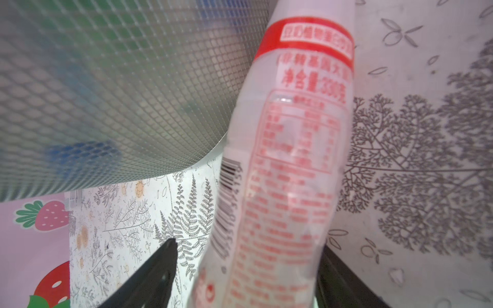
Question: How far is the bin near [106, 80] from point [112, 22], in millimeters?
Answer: 17 millimeters

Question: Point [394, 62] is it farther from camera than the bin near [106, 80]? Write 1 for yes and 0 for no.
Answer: 1

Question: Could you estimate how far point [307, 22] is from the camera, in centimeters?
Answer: 6.6 centimeters

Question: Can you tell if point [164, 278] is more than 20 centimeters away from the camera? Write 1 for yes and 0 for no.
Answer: 0

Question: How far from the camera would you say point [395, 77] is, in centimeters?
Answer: 8.4 centimeters

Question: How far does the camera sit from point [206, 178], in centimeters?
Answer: 15.4 centimeters

